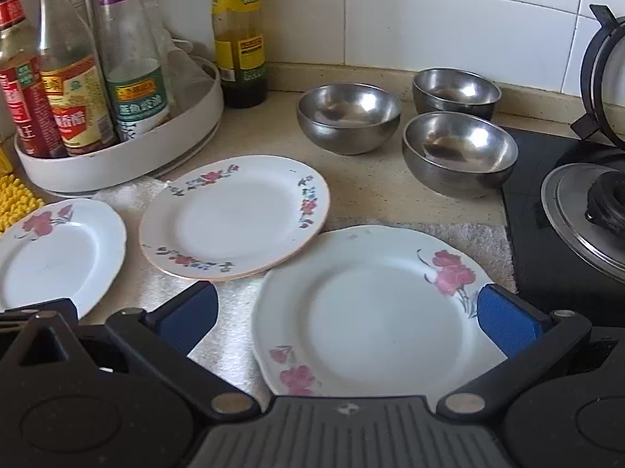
**How wide do my fingers need to spread to hold the steel bowl at column 334, row 128? A rough figure will do. Don't use digits.**
eleven centimetres

**Please identify which of the steel bowl at column 334, row 128 and the bottle at column 237, row 17 is nearest the camera.**
the steel bowl

**What depth does the camera see the white plate at column 233, row 217 at? A rough figure will do. Don't use digits.**
thirty-five centimetres

**How far is the bottle at column 237, row 17 from the white plate at column 233, row 217? A rough figure will do. Don't use digits.**
twenty-seven centimetres

